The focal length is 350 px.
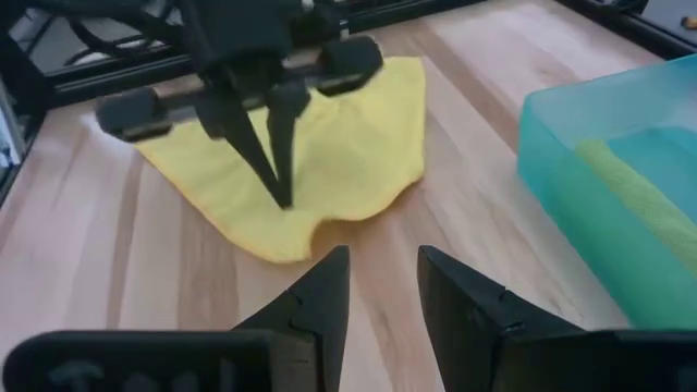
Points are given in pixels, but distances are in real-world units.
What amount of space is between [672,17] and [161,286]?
0.620m

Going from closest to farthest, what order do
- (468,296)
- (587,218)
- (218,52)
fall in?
(468,296) → (218,52) → (587,218)

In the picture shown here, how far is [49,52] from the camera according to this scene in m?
0.476

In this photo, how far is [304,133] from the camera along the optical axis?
0.372 meters

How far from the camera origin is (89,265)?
0.975 feet

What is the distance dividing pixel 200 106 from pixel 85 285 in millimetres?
186

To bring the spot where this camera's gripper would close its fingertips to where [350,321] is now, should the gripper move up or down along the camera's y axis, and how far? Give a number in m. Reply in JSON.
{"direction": "down", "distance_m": 0.066}

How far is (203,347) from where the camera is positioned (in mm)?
35

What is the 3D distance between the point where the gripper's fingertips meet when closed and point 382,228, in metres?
0.180

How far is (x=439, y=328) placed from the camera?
8.6cm

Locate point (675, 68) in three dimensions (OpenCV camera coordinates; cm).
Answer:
(26.7, -10.6, 28.6)

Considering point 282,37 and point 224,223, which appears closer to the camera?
point 282,37

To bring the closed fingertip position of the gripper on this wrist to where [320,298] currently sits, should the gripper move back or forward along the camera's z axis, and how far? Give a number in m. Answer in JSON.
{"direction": "back", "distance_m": 0.040}

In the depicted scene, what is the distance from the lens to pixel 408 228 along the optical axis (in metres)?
0.286

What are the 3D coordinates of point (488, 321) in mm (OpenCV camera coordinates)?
(25, 22, 63)

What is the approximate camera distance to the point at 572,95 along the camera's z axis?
279 millimetres

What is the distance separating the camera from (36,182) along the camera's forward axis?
37.8 centimetres

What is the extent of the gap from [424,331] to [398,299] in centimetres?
2.7

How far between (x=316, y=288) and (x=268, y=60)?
0.191m

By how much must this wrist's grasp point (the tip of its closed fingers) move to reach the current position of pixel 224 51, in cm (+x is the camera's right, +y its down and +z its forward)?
(-8.1, -10.2, 9.2)

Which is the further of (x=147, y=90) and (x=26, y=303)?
(x=26, y=303)

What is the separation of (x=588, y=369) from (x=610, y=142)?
1.178 feet

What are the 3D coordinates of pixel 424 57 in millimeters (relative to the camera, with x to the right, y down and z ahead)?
(97, -181, 454)

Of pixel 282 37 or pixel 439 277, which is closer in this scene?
pixel 439 277

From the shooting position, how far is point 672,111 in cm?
31.8

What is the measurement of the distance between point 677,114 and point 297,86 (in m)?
0.345

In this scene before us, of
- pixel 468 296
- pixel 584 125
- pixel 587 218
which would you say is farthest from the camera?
pixel 584 125
